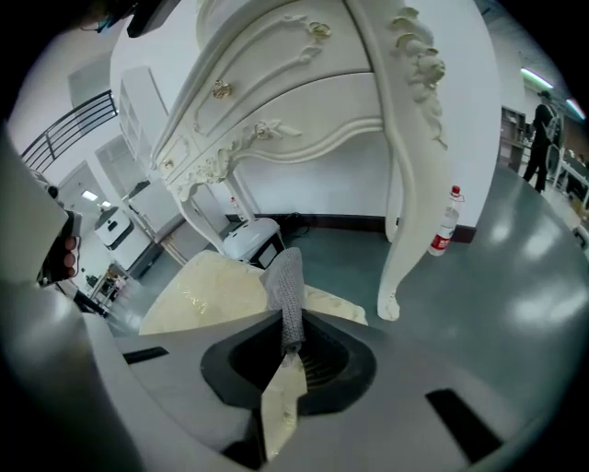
Q: Guess how far the point at (x=384, y=200) is from the lens.
A: Roughly 56.7 cm from the viewpoint.
Q: Please report the distance between the lens and the point at (x=414, y=216).
A: I'd say 15.7 cm.
Q: The point at (x=317, y=336) vs the point at (x=380, y=274): is the first one nearer the camera? Reply YES or NO.
A: YES
Q: What depth does the camera see the point at (x=422, y=272) at?
A: Roughly 43.8 cm.
Q: What's the depth to the point at (x=321, y=280)?
A: Approximately 61.3 cm.
Q: Say the depth of the point at (x=212, y=331).
A: It's about 6.5 cm away.
